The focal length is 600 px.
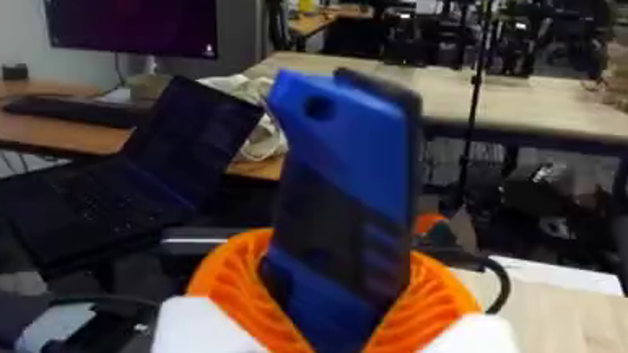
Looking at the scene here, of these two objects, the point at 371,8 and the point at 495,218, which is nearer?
the point at 495,218

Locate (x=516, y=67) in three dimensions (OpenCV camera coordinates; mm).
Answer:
(925, -497, 2727)

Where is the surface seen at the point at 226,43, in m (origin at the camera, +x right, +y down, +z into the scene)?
(-0.428, -0.657, 2.984)

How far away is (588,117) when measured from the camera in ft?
6.789

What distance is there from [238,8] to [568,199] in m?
1.738

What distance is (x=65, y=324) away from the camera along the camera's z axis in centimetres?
37.9

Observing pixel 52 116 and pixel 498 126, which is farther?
pixel 498 126

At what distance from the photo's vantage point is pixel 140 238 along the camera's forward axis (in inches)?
33.65

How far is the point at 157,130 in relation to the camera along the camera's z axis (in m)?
1.080

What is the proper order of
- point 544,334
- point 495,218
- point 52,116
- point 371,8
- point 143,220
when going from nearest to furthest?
1. point 544,334
2. point 143,220
3. point 52,116
4. point 495,218
5. point 371,8

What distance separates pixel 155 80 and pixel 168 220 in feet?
3.619

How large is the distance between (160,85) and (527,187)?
150.4 centimetres

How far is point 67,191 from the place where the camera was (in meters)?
0.990

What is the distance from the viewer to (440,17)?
4410 mm

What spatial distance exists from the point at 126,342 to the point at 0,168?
228.1 centimetres

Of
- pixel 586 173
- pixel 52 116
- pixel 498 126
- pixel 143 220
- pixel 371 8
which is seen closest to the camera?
pixel 143 220

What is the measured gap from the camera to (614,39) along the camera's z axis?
224.5 centimetres

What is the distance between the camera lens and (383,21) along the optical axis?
3.741 meters

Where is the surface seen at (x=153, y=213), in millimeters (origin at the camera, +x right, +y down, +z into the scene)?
(-243, 58, 910)

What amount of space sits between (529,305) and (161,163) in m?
0.627

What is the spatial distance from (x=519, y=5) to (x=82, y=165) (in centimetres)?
413.9

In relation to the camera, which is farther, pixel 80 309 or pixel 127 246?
pixel 127 246

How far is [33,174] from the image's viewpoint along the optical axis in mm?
1047
